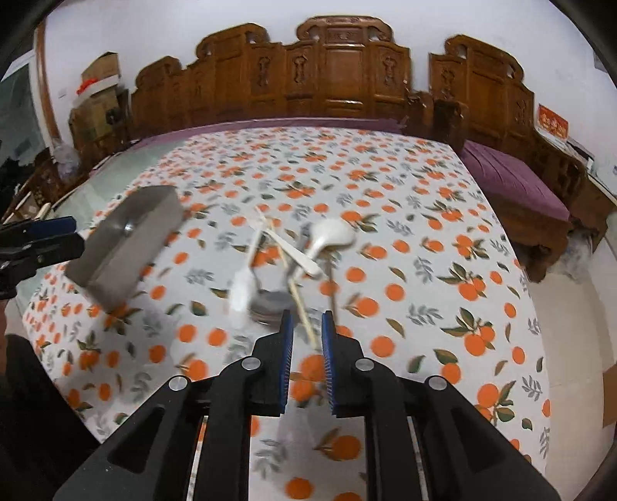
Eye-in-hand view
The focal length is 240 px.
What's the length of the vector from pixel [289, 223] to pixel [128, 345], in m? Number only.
0.253
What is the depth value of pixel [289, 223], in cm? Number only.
31.3
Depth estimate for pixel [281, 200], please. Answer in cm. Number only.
35.3
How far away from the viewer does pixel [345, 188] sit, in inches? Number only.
14.6
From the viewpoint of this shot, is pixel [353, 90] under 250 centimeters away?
Yes
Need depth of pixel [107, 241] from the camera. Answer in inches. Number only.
11.4
